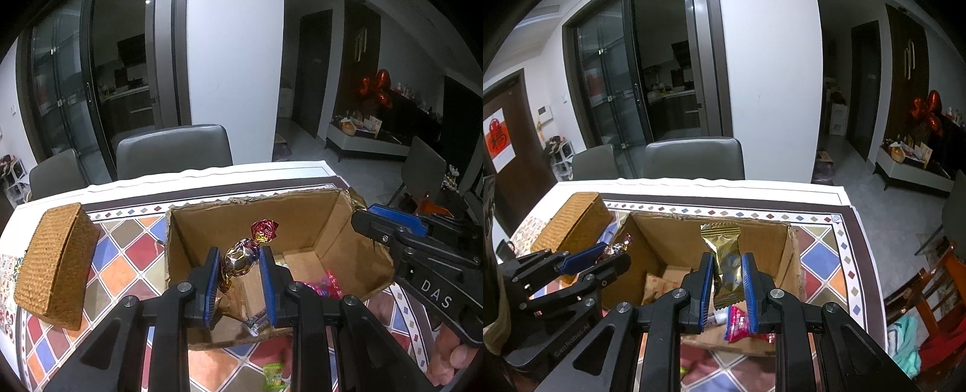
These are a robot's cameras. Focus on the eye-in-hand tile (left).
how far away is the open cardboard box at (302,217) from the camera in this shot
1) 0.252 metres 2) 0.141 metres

1) 0.252 metres

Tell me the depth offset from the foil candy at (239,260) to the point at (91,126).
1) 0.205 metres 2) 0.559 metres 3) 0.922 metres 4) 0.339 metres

3) 0.922 metres

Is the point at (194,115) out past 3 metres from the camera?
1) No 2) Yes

1) No

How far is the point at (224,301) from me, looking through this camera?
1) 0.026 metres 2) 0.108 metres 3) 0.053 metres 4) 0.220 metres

4) 0.220 metres

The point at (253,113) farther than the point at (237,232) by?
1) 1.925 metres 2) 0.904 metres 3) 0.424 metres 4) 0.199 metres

2) 0.904 metres

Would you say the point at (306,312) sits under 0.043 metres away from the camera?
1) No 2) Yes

1) No

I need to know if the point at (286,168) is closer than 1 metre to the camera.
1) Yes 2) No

1) Yes

